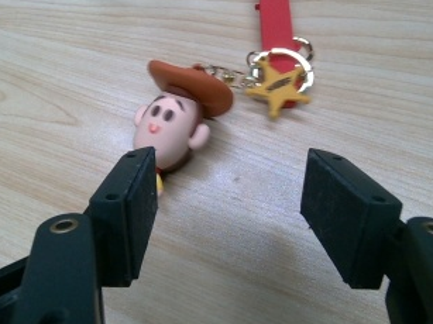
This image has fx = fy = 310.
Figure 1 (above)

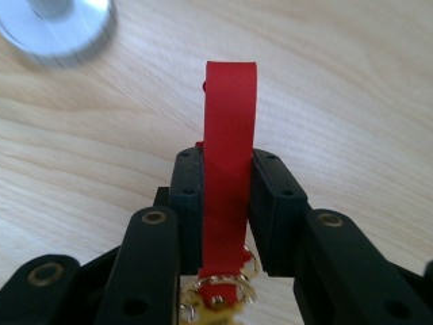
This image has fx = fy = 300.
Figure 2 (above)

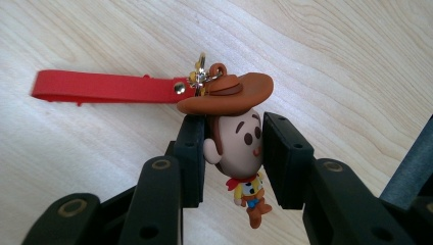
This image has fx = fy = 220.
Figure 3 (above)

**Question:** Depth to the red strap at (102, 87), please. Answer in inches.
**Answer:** Approx. 5.9 inches

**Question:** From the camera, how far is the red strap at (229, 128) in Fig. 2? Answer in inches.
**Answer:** Approx. 3.7 inches

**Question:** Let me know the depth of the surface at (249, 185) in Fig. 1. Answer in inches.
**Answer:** Approx. 5.2 inches

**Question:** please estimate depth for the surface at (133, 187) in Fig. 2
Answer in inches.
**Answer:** Approx. 6.1 inches

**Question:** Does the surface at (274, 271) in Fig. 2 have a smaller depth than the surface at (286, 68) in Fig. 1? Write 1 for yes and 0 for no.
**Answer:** 1

